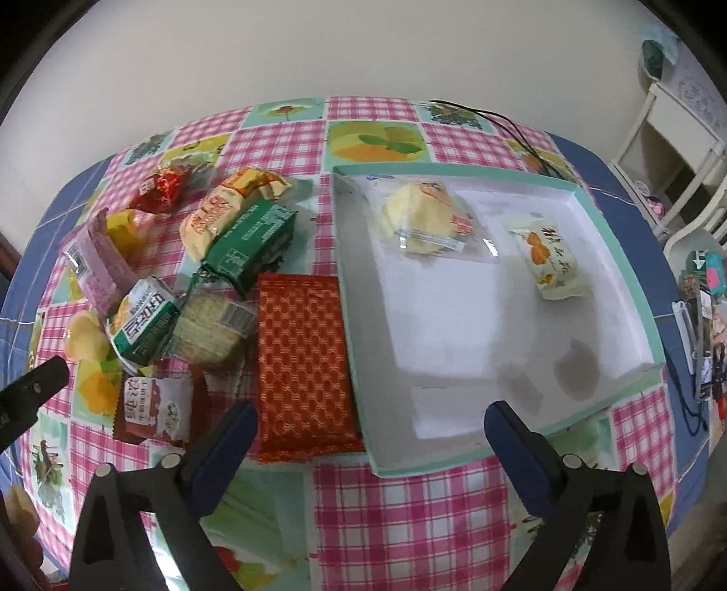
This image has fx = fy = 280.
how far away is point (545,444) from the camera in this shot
7.1cm.
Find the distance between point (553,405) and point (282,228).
24.2cm.
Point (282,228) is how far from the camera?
19.4cm.
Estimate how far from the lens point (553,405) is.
16.8cm.
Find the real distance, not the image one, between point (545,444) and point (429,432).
9.6cm.
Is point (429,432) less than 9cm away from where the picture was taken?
No.
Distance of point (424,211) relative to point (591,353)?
18.8cm.
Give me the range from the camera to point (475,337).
18.7cm.
